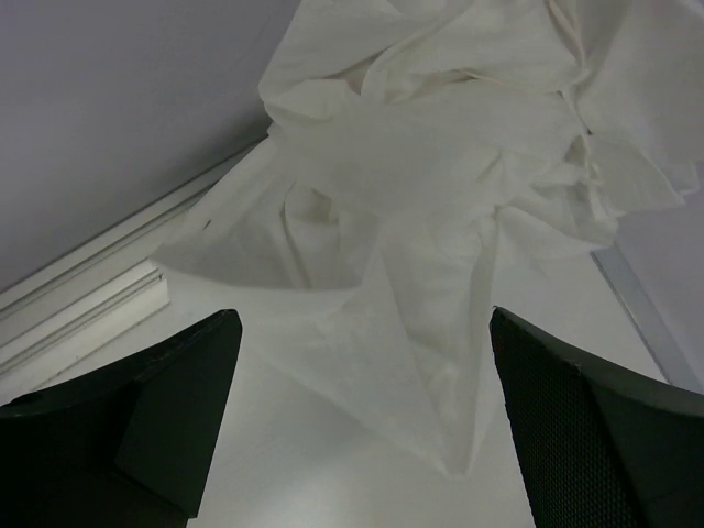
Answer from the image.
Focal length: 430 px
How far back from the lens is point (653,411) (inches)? 2.5 inches.
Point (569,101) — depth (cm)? 30.5 centimeters.
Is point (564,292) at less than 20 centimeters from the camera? No.
